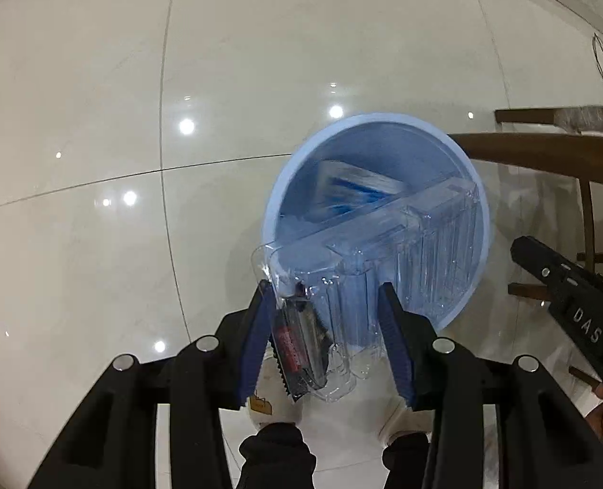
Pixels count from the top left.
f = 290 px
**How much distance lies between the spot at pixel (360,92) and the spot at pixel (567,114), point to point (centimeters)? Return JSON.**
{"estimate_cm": 43.3}

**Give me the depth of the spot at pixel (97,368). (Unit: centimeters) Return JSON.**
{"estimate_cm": 52.6}

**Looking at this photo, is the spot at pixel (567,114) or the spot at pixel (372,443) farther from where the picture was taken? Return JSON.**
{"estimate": "spot at pixel (372,443)"}

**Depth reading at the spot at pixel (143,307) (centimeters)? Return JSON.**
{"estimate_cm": 51.7}

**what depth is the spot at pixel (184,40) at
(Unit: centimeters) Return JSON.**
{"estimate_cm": 44.6}

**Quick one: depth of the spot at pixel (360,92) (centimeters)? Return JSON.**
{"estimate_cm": 49.9}

